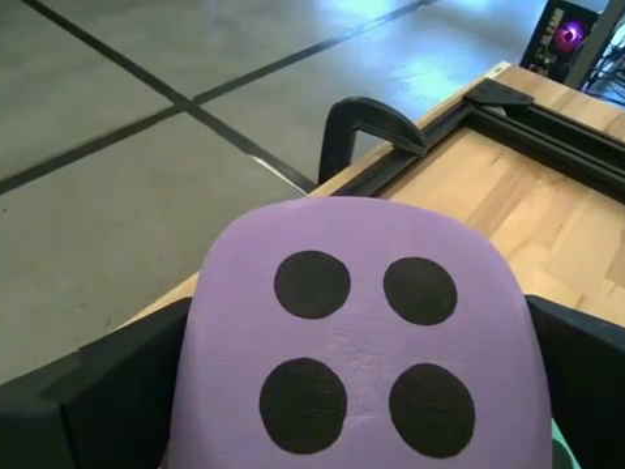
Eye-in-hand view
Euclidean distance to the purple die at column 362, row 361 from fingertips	2.6 cm
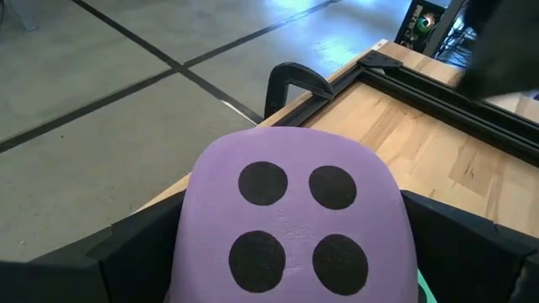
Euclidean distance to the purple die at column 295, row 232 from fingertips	2.5 cm
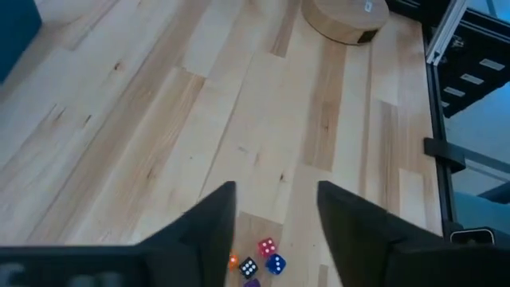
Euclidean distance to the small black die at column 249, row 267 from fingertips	14.4 cm
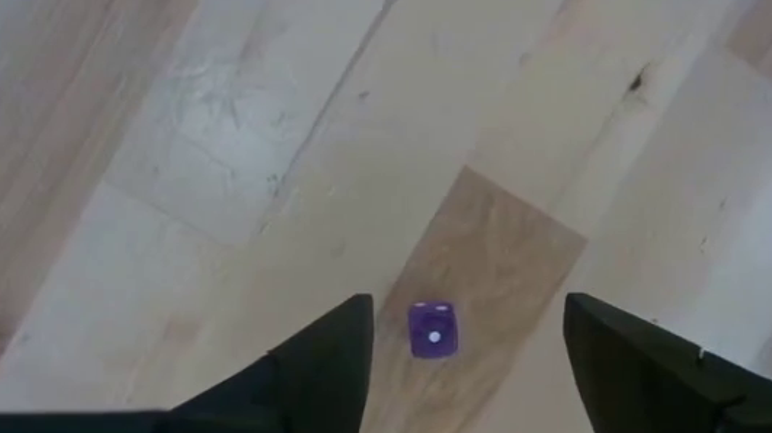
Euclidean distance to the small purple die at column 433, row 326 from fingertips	2.8 cm
